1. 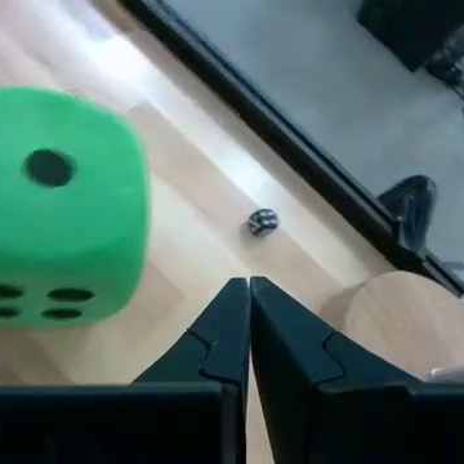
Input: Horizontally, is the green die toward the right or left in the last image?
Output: left
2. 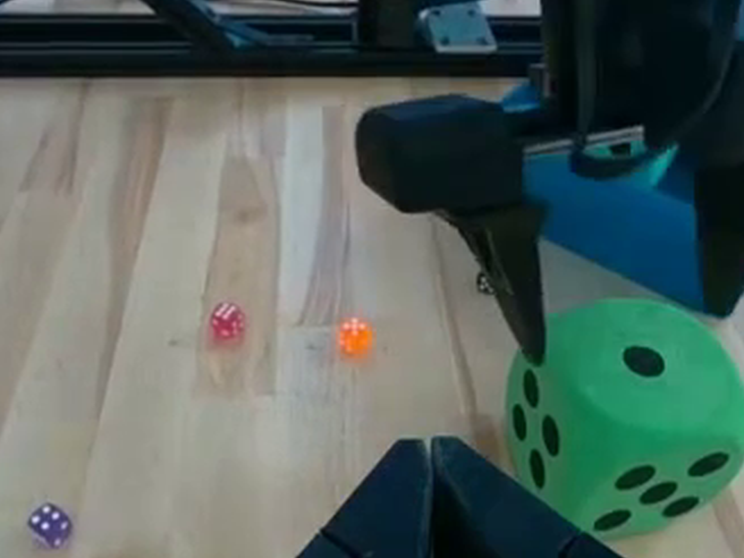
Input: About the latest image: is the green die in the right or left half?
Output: right
